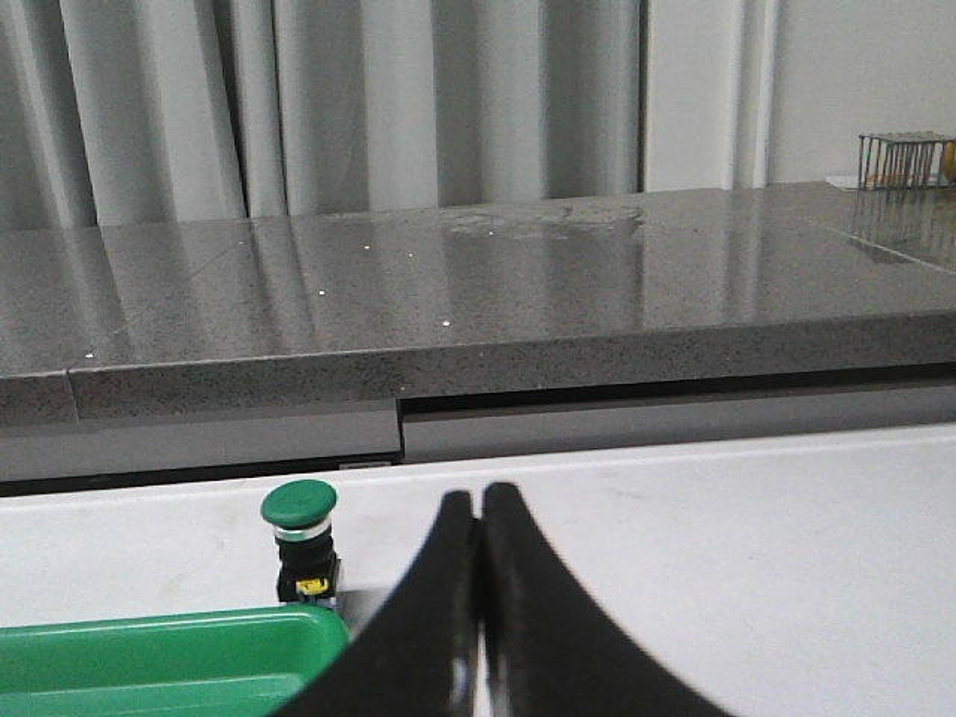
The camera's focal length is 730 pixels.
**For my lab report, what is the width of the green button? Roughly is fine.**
4 cm

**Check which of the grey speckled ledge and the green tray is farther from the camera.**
the grey speckled ledge

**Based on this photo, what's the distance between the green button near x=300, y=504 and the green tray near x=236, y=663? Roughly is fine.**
8 cm

